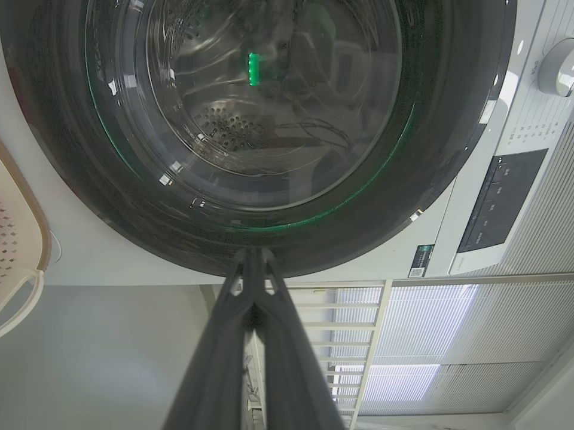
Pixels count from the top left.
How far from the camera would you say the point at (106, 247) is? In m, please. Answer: approximately 0.414 metres
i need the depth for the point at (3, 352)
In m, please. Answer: approximately 0.457 metres
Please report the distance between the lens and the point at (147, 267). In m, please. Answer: approximately 0.425 metres
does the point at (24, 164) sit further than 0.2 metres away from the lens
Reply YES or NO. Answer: YES
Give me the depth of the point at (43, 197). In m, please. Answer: approximately 0.384 metres
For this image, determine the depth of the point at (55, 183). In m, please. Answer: approximately 0.375 metres
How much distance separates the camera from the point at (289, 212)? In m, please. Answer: approximately 0.400 metres
